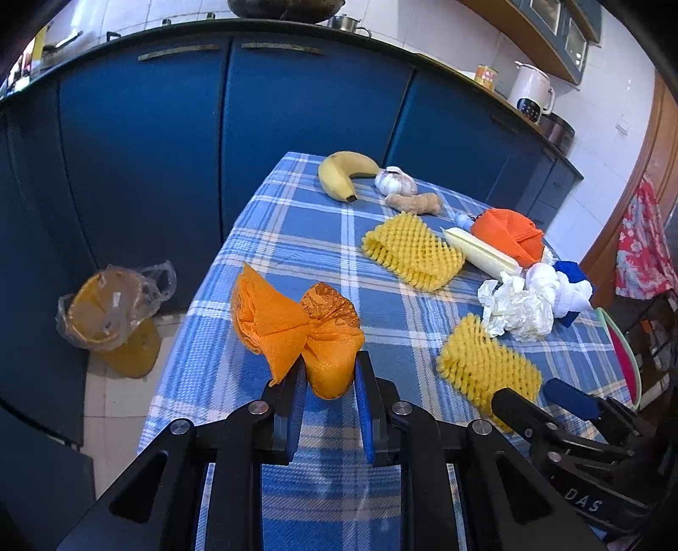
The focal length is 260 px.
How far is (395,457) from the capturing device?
0.208 feet

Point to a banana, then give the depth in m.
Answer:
(343, 171), 0.291 m

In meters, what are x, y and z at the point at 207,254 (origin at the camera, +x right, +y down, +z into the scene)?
(-0.320, -0.088, 0.607)

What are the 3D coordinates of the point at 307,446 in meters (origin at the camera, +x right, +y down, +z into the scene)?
(-0.012, 0.074, 0.108)

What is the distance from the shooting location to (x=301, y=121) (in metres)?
0.445

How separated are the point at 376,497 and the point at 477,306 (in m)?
0.179

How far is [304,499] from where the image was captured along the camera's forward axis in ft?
0.292

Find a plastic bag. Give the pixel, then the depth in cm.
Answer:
[114,313], 39.5 cm

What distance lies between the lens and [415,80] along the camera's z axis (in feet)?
1.386

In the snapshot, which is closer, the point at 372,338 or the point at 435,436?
the point at 435,436

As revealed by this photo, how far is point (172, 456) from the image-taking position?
0.049 metres

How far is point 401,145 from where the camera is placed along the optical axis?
55.0cm

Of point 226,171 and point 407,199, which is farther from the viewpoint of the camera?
point 226,171

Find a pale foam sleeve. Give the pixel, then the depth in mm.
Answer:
(479, 250), 215 mm

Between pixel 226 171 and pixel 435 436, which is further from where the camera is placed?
pixel 226 171

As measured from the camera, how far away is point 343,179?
265mm

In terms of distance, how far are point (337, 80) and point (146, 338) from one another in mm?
757

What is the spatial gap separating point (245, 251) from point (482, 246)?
8.19 inches

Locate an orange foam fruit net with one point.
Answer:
(296,326)

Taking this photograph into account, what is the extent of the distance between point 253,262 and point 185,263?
20.58 inches

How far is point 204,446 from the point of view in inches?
2.41
